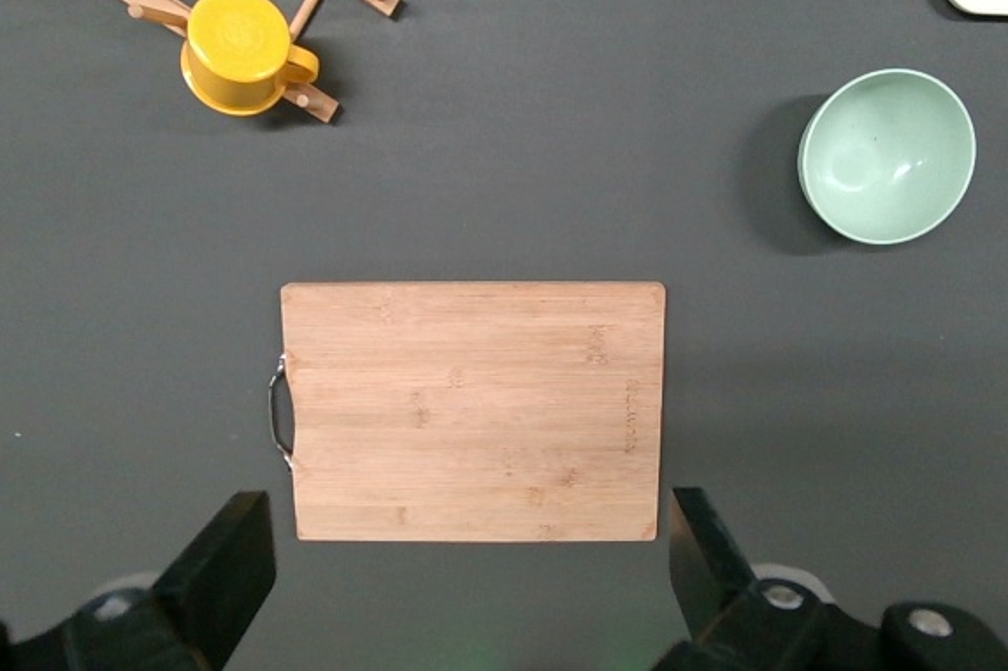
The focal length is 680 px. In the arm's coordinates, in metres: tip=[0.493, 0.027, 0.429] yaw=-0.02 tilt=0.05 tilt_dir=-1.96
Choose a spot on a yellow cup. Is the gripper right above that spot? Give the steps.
Yellow cup: at (239, 58)
Going straight down, the gripper lands at: (514, 280)
Error right in the image ≈ -0.184 m
Error up in the image ≈ 0.171 m
Image right, in the arm's axes = (cos(yaw), sin(yaw)) = (cos(-0.02), sin(-0.02)) = (1.000, -0.020)
Image up, in the arm's axes = (-sin(yaw), cos(yaw)) = (0.020, 1.000)
Move = error right * image right + error up * image up = -0.184 * (1.000, -0.020) + 0.171 * (0.020, 1.000) = (-0.181, 0.175) m
New position = tip + move = (0.493, 0.027) + (-0.181, 0.175) = (0.312, 0.202) m
Length of the move = sqrt((-0.181)^2 + 0.175^2) = 0.252 m
Lined up (within 0.02 m)? 0.252 >= 0.02, so no
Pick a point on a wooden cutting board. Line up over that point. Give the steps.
Wooden cutting board: at (466, 410)
Going straight down, the gripper lands at: (514, 280)
Error right in the image ≈ -0.045 m
Error up in the image ≈ -0.116 m
Image right, in the arm's axes = (cos(yaw), sin(yaw)) = (cos(-0.02), sin(-0.02)) = (1.000, -0.020)
Image up, in the arm's axes = (-sin(yaw), cos(yaw)) = (0.020, 1.000)
Move = error right * image right + error up * image up = -0.045 * (1.000, -0.020) + (-0.116) * (0.020, 1.000) = (-0.047, -0.115) m
New position = tip + move = (0.493, 0.027) + (-0.047, -0.115) = (0.446, -0.088) m
Length of the move = sqrt((-0.047)^2 + (-0.115)^2) = 0.124 m
Lined up already (within 0.02 m)? 0.124 >= 0.02, so no
